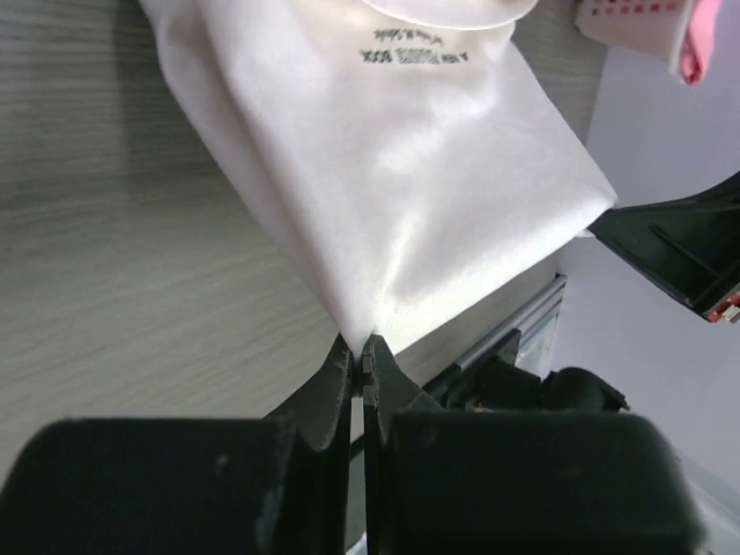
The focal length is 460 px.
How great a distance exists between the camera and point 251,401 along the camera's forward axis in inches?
10.47

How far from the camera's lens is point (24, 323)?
0.16m

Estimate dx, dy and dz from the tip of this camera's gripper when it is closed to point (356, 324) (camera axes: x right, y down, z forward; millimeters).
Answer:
(-1, -5, -9)

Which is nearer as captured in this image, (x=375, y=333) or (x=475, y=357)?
(x=375, y=333)

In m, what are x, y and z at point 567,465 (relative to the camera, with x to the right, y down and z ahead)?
(0.014, 0.013, 0.032)

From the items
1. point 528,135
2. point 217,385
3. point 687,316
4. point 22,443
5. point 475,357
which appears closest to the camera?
point 22,443

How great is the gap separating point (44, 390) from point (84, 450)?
0.18 m

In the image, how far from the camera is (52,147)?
152 mm

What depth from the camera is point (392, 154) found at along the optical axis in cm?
19.1

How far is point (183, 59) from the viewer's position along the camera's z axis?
15.6 centimetres

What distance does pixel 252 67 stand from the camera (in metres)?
0.16

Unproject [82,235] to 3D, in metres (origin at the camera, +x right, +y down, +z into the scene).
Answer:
(-0.108, -0.017, 0.168)

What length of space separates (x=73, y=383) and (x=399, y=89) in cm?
18.8

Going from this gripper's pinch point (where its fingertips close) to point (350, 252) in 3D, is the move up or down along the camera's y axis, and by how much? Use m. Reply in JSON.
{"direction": "up", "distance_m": 0.027}

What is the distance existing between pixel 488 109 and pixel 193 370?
21.2 cm

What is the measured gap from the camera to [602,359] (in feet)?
2.58

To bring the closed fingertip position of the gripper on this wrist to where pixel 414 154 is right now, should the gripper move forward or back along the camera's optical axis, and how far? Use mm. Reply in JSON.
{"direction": "forward", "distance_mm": 51}

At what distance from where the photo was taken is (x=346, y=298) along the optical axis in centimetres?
14.4

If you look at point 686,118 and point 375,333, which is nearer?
point 375,333

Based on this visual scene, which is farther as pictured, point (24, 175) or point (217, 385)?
point (217, 385)

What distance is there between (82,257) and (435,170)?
5.82 inches

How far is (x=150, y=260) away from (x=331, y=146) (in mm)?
91

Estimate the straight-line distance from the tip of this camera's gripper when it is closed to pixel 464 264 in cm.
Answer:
6.2

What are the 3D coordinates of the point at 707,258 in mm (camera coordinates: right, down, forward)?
(205, -13, 274)

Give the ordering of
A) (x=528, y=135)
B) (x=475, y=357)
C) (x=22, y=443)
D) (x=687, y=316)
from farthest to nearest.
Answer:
1. (x=687, y=316)
2. (x=475, y=357)
3. (x=528, y=135)
4. (x=22, y=443)

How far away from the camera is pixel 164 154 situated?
0.18 metres

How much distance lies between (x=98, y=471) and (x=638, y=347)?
85.4 centimetres
